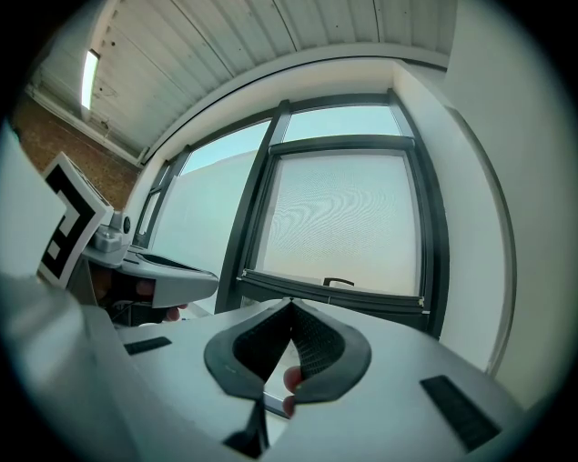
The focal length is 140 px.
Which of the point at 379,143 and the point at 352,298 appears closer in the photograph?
the point at 352,298

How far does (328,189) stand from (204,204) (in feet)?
3.301

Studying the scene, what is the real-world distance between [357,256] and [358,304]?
7.93 inches

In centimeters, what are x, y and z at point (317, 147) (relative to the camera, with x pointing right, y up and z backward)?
(15.9, 47.5, -70.4)

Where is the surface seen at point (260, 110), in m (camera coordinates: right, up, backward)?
(-0.303, 1.282, -1.172)

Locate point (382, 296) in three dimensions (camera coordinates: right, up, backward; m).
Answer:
(0.349, -0.243, -0.425)

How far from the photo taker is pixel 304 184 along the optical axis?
768mm

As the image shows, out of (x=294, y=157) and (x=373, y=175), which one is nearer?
(x=373, y=175)

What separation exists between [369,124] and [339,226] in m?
0.829

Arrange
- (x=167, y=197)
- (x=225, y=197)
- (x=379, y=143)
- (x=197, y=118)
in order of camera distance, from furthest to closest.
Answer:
(x=167, y=197), (x=197, y=118), (x=225, y=197), (x=379, y=143)

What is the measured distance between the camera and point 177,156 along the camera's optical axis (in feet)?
5.558

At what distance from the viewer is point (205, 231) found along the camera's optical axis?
0.960 m

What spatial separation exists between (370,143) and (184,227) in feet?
5.120

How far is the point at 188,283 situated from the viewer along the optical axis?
0.322ft

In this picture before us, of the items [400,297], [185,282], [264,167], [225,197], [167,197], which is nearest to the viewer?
[185,282]

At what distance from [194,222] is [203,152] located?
1.150 m

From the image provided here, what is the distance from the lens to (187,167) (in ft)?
5.319

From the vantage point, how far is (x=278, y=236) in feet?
2.372

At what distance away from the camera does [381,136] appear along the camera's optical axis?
57.1cm

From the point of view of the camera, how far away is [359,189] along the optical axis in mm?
642

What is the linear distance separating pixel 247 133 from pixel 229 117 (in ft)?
1.284

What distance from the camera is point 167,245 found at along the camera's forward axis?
1.175 m

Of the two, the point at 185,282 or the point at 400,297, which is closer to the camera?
the point at 185,282
